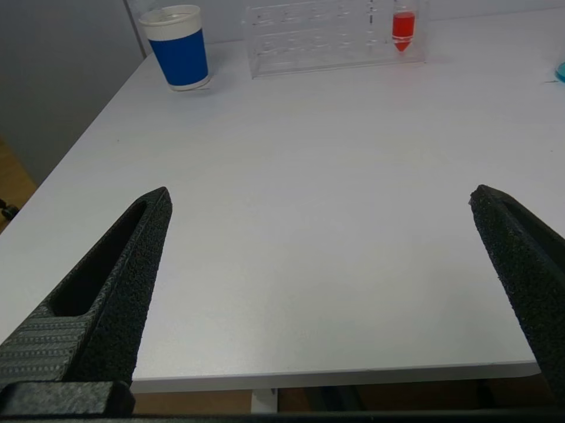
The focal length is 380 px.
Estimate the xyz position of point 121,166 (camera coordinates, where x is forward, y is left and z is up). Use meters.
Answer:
(0.396, 0.166, 0.046)

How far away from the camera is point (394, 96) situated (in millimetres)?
430

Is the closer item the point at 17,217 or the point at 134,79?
the point at 17,217

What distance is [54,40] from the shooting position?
2.409ft

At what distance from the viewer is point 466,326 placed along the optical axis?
218 millimetres

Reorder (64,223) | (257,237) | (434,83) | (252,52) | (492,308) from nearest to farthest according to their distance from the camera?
(492,308)
(257,237)
(64,223)
(434,83)
(252,52)

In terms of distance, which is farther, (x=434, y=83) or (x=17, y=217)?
(x=434, y=83)

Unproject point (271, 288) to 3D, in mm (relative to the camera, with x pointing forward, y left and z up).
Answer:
(258, 7, -52)

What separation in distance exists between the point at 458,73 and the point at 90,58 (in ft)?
2.225

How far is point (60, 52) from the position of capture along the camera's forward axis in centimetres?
75.3

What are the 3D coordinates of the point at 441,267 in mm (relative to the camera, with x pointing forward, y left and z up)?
(250, -106, -38)

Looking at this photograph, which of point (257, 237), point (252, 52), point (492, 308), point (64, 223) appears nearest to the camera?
point (492, 308)

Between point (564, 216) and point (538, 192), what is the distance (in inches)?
1.13

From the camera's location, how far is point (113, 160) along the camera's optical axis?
408 millimetres

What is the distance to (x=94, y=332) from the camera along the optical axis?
2.88 inches

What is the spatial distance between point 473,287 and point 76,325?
230 millimetres

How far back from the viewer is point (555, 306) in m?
0.078

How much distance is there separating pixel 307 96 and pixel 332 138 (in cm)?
10.2

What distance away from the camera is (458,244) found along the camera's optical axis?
262mm

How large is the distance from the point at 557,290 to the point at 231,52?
61.8cm

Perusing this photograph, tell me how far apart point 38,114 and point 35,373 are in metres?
1.005

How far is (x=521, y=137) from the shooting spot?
342mm

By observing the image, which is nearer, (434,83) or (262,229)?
(262,229)
